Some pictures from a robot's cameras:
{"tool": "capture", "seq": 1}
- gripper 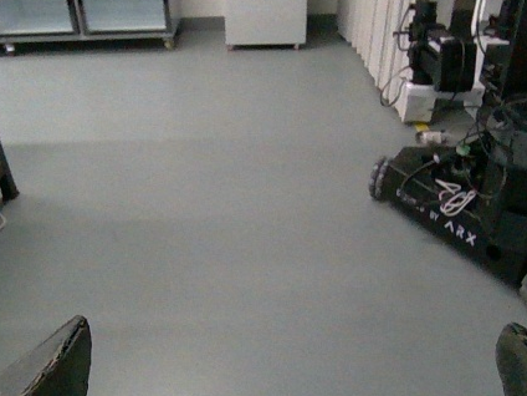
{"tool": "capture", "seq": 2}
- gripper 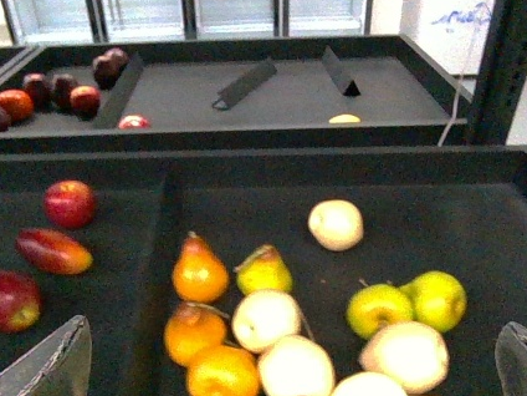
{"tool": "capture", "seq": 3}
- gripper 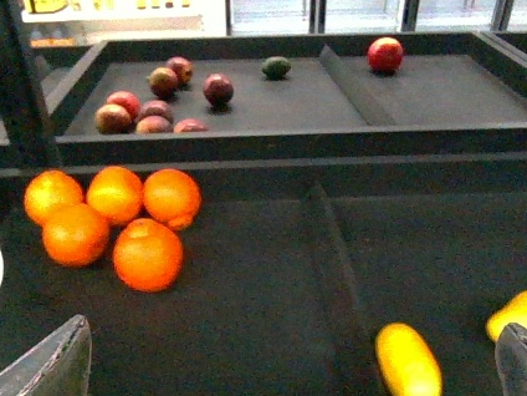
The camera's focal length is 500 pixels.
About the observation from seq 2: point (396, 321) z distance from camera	0.590 meters
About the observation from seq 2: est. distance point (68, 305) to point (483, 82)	0.844 meters
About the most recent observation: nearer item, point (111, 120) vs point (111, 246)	Point (111, 246)
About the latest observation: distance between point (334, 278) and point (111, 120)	0.550 meters
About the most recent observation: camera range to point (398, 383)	0.508 meters
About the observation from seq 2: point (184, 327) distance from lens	0.590 meters
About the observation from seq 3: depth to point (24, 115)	0.756 meters
